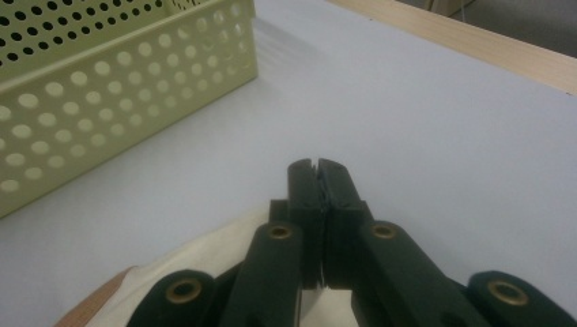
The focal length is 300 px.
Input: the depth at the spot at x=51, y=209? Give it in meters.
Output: 0.210 meters.
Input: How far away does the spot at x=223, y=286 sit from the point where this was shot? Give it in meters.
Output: Roughly 0.062 meters from the viewpoint.
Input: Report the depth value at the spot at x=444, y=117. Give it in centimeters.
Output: Its depth is about 23.2 centimeters.
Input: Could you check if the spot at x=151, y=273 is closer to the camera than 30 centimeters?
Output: yep
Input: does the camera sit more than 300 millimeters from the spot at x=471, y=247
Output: nope
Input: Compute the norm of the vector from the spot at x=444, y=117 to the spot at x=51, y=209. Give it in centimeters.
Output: It's about 30.2 centimeters.
